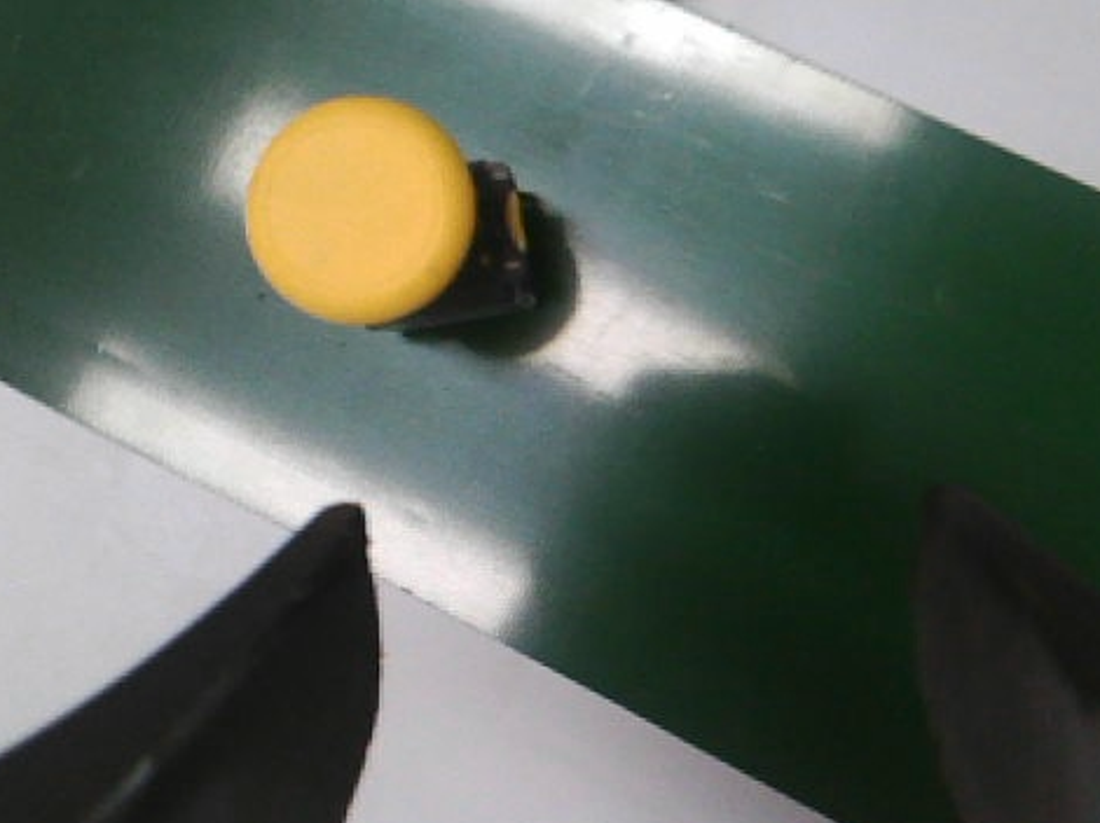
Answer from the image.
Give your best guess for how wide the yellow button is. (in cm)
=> 3.6 centimeters
